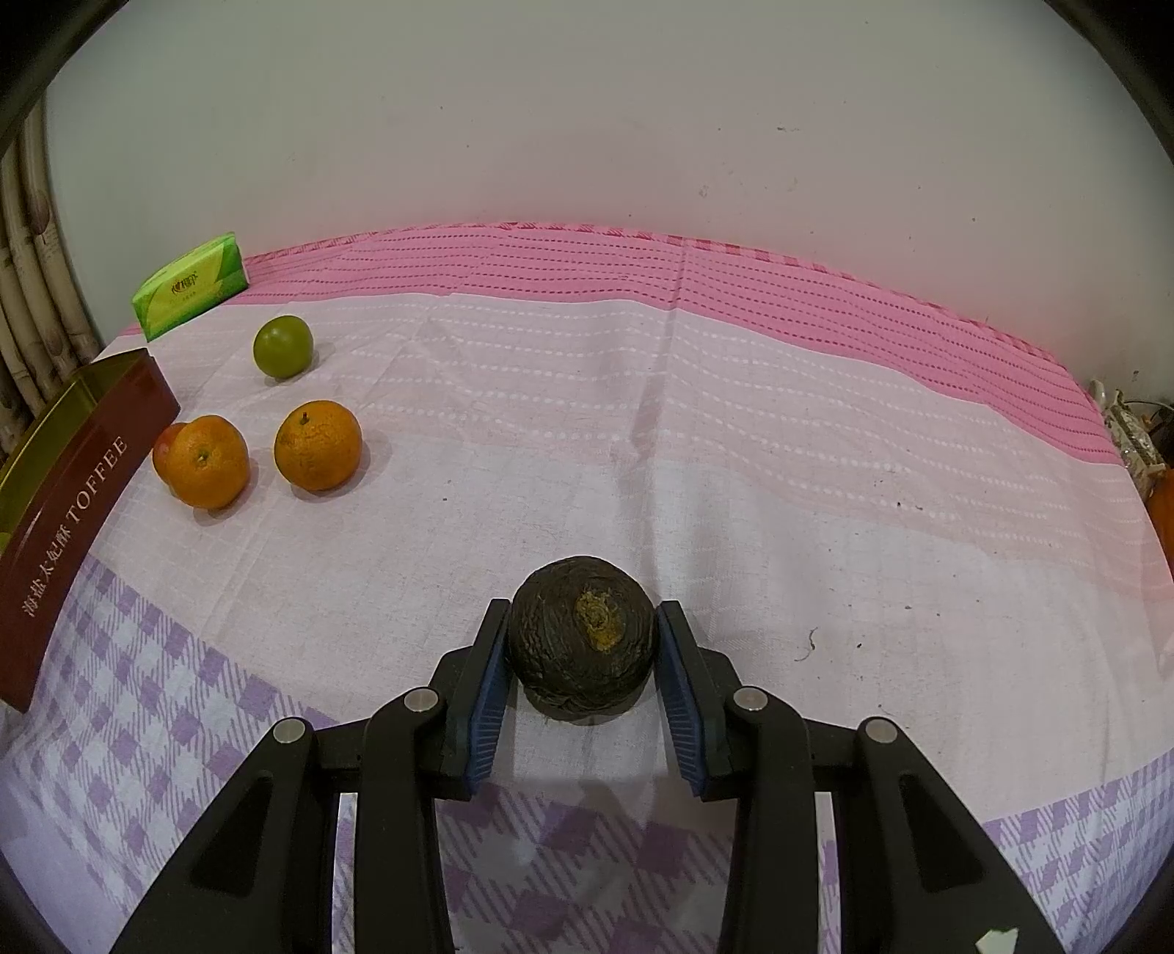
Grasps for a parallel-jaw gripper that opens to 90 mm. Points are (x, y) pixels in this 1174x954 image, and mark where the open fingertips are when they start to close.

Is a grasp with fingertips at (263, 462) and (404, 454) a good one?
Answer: Yes

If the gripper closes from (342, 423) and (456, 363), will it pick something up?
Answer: No

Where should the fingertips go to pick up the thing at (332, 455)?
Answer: [[265, 498], [387, 423]]

